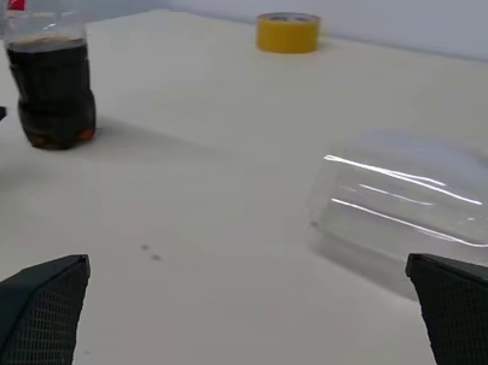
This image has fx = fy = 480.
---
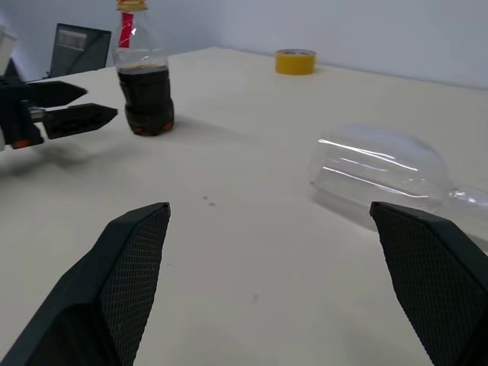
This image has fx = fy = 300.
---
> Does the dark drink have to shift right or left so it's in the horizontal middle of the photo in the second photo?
Right.
